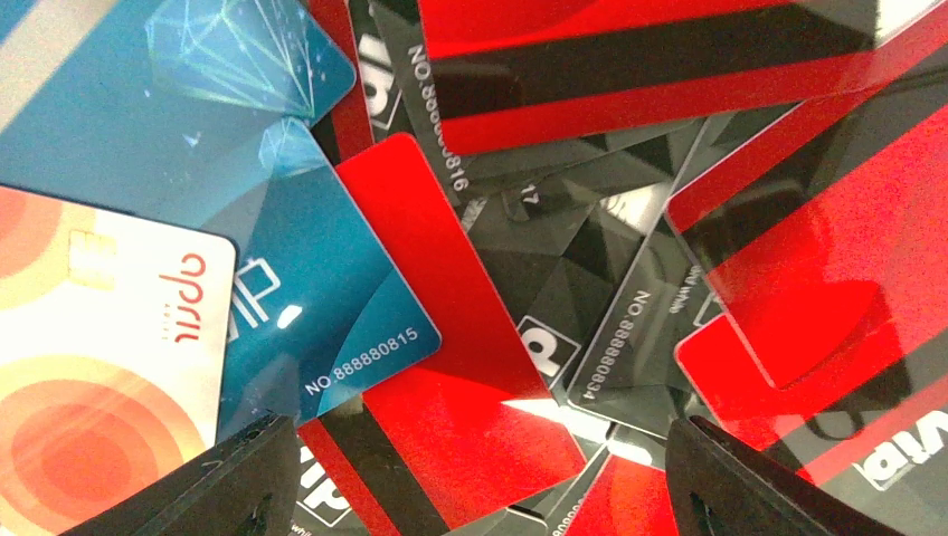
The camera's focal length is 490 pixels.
If the red card near (x=436, y=455) is tapped gently on its left side as the camera sees it, so it shifts a bit, are the blue card near (x=152, y=133) and the red card near (x=436, y=455) further apart or closer together afterwards? Answer in JSON.
Answer:
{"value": "further apart"}
Would pushing the red card near (x=436, y=455) to the left, as seen from the camera, move it toward the blue card near (x=152, y=133)? Answer in JSON.
Answer:
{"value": "yes"}
Sweeping a ruler's edge bottom-to-top across the picture, which object does it meet first, the red card near (x=436, y=455) or the blue card near (x=152, y=133)? Answer in JSON.
Answer:
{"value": "the red card"}
